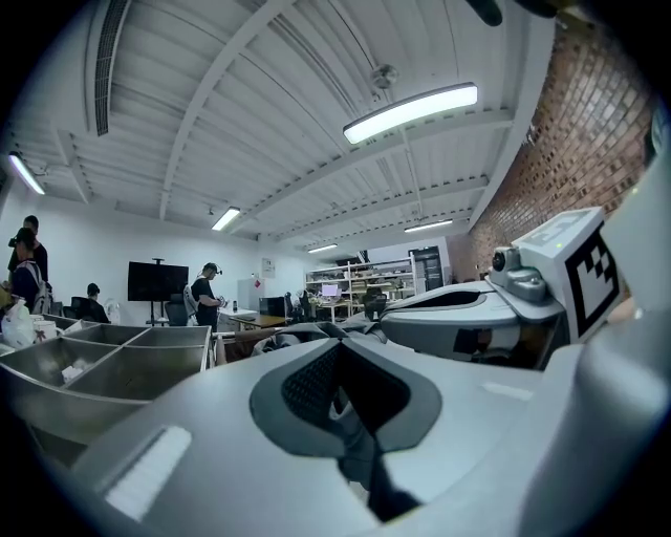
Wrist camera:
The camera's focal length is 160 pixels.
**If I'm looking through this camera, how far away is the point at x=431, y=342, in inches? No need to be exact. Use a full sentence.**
The point at x=431, y=342 lies at roughly 4 in from the camera.

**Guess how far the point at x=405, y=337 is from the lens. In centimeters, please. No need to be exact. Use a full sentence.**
The point at x=405, y=337 lies at roughly 11 cm from the camera.

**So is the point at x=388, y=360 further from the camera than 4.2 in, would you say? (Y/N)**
N

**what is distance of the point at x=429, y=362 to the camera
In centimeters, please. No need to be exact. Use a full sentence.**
The distance from the camera to the point at x=429, y=362 is 6 cm.

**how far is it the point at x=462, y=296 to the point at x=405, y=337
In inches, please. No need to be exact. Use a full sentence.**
Measured in 3D, the distance from the point at x=462, y=296 to the point at x=405, y=337 is 3 in.

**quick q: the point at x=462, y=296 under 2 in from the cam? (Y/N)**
N

